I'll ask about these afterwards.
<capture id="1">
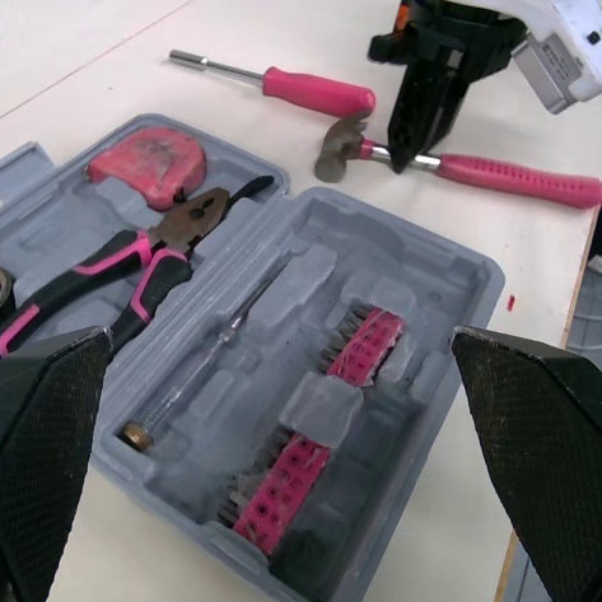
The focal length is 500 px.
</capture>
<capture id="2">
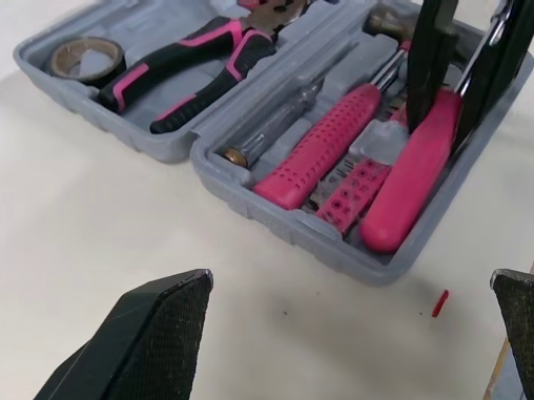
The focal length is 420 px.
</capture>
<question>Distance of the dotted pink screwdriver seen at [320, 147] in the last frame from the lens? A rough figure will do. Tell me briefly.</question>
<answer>I'd say 21 centimetres.</answer>
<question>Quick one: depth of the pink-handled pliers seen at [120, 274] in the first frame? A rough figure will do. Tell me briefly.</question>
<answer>It's roughly 26 centimetres from the lens.</answer>
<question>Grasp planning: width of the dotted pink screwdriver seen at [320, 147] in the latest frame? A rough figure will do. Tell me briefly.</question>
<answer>About 2 centimetres, judging by the image.</answer>
